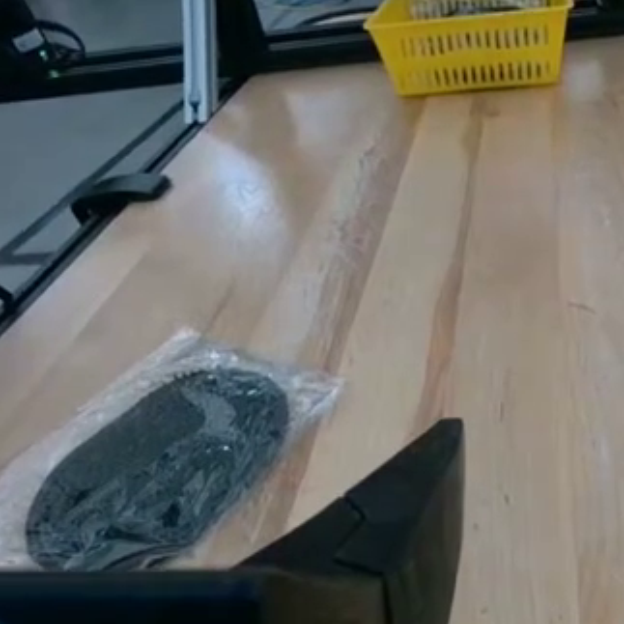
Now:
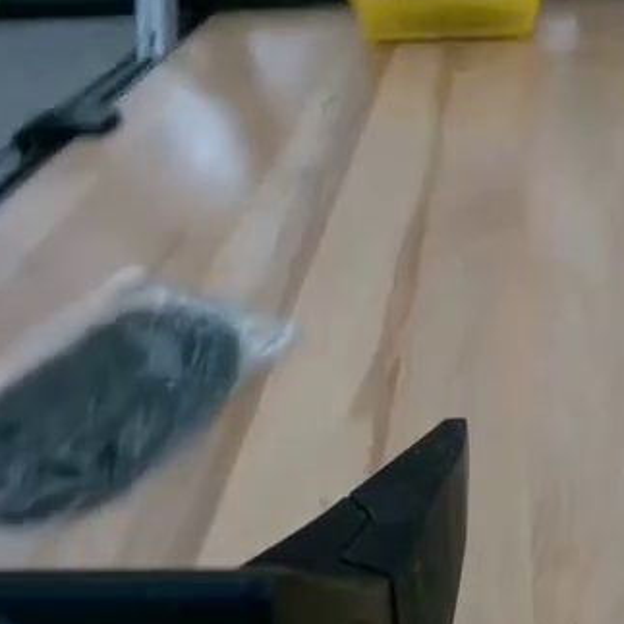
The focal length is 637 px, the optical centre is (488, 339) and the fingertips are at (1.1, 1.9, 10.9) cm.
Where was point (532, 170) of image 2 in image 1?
[563, 214]
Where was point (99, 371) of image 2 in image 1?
[159, 434]
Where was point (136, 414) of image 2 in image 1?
[195, 475]
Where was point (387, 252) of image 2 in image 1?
[425, 303]
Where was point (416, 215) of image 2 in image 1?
[453, 264]
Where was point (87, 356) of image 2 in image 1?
[148, 419]
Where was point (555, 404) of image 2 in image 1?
[594, 444]
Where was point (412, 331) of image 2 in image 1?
[453, 379]
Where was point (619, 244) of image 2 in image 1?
out of view
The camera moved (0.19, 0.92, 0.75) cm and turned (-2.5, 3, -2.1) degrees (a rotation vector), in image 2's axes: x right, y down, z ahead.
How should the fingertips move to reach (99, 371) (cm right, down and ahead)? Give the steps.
Match in image 1: (159, 434)
Lens distortion: small
Corrected for the turn = (159, 434) rotated by (2.5, -3, 2.1) degrees = (115, 395)
Parallax in y = 395 − 371 = 24 px
Pixels from centre = 395 − 339 = 56 px
Depth = (focal length × move down − pixels from centre × move ahead) ÷ parallax = (637 × 0.92 − 56 × 0.75) ÷ 24 = (586.04 − 42) ÷ 24 = 544.04 ÷ 24 = 22.7 cm
Right of the camera ≈ -14.0 cm
Down from the camera ≈ 1.2 cm
From the fingertips = (right, down, depth) − fingertips = (-14.0, 1.2, 22.7) − (1.1, 1.9, 10.9) = (-15.1, -0.7, 11.8) cm
Between the fingers? no
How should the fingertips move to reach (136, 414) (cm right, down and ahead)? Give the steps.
Match in image 1: (195, 475)
Lens distortion: small
Corrected for the turn = (195, 475) rotated by (2.5, -3, 2.1) degrees = (152, 438)
Parallax in y = 438 − 414 = 24 px
Pixels from centre = 438 − 339 = 99 px
Depth = (focal length × move down − pixels from centre × move ahead) ÷ parallax = (637 × 0.92 − 99 × 0.75) ÷ 24 = (586.04 − 74.25) ÷ 24 = 511.79 ÷ 24 = 21.3 cm
Right of the camera = (x − centre x) × depth ÷ focal length = (136 − 488) × 21.3 ÷ 637 = -11.8 cm
Down from the camera = (y − centre y) × depth ÷ focal length = (414 − 339) × 21.3 ÷ 637 = 2.5 cm
From the fingertips = (right, down, depth) − fingertips = (-11.8, 2.5, 21.3) − (1.1, 1.9, 10.9) = (-12.9, 0.6, 10.4) cm
Between the fingers? no
